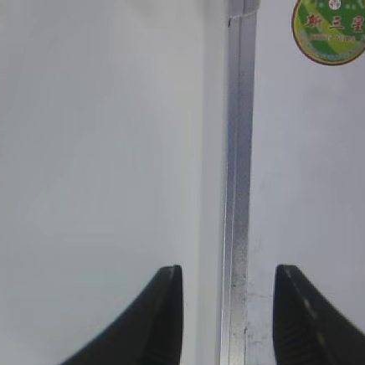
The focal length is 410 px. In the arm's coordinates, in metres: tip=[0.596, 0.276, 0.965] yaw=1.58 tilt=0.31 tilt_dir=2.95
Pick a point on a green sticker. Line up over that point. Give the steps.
Green sticker: at (333, 29)
Spot straight below the gripper: (210, 223)
Gap right in the picture ≈ 0.081 m
Gap up in the picture ≈ 0.130 m
Picture right, in the arm's axes = (cos(yaw), sin(yaw)) = (cos(1.58), sin(1.58)) = (-0.009, 1.000)
Picture up, in the arm's axes = (-sin(yaw), cos(yaw)) = (-1.000, -0.009)
Move = gap right × picture right + gap up × picture up = 0.081 × (-0.009, 1.000) + 0.130 × (-1.000, -0.009) = (-0.131, 0.080) m
Goal = tip + move = (0.596, 0.276) + (-0.131, 0.080) = (0.465, 0.356) m
Length of the move = √((-0.131)² + 0.080²) = 0.153 m
Lined up already (within 0.02 m)? 0.153 ≥ 0.02, so no
